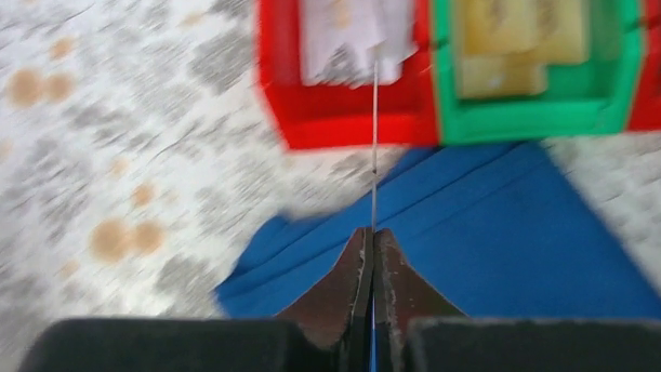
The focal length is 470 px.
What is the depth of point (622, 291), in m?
0.301
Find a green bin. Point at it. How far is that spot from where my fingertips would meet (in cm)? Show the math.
Where the fingertips would meet: at (374, 238), depth ≈ 14.9 cm
Green bin: at (583, 104), depth ≈ 30.6 cm
Forward = object depth - fingertip depth = 30.6 - 14.9 = 15.7 cm
Right of the fingertips ≈ 13.7 cm
Down from the fingertips ≈ -6.8 cm
Straight-line distance = sqrt(forward^2 + right^2 + down^2) = sqrt(15.7^2 + 13.7^2 + (-6.8)^2) = 21.9 cm
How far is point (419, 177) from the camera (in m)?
0.334
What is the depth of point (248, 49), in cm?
40.8
